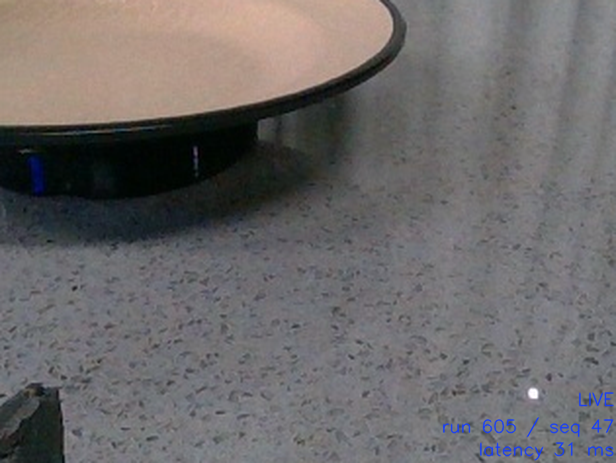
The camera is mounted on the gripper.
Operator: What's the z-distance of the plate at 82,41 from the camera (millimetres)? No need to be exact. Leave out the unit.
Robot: 347
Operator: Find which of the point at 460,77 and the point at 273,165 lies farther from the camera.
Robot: point at 460,77
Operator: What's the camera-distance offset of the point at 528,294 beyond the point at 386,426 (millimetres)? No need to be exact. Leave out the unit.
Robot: 46
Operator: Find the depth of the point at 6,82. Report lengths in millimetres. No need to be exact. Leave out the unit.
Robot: 306
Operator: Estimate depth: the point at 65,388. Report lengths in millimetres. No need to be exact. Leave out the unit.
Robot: 185
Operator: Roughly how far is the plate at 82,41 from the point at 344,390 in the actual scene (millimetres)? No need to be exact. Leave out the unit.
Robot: 230
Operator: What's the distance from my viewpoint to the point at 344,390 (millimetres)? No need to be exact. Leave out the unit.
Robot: 185
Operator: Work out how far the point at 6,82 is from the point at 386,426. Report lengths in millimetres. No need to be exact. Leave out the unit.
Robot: 215
